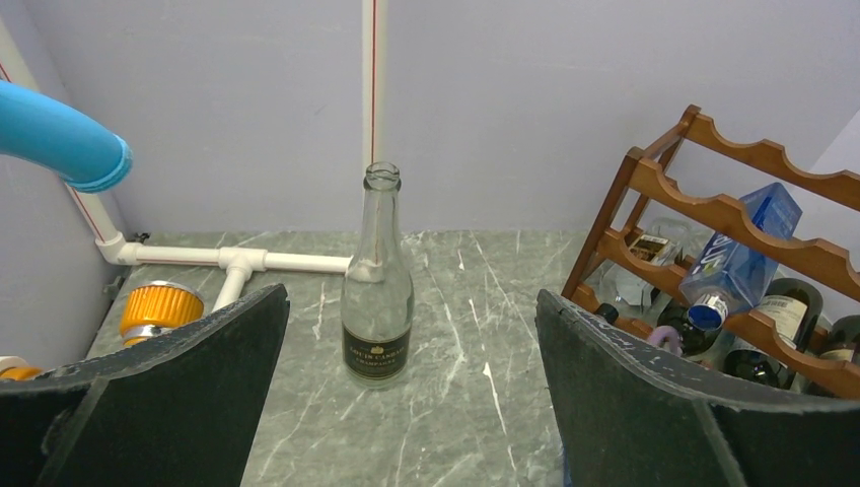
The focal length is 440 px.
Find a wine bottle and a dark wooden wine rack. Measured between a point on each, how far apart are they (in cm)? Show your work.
Wine bottle: at (377, 294), depth ≈ 44.3 cm
Dark wooden wine rack: at (816, 258), depth ≈ 43.2 cm
Offset in the image plane ≈ 44.0 cm
Depth offset = 44.3 − 43.2 = 1.1 cm
Straight-line distance = √(offset in the image plane² + depth offset²) = √(44.0² + 1.1²) = 44.0 cm
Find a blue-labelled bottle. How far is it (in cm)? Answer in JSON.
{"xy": [726, 279], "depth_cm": 47.0}
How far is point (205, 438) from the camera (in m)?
0.10
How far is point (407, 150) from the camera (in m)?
0.68
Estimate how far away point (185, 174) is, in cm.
66.4
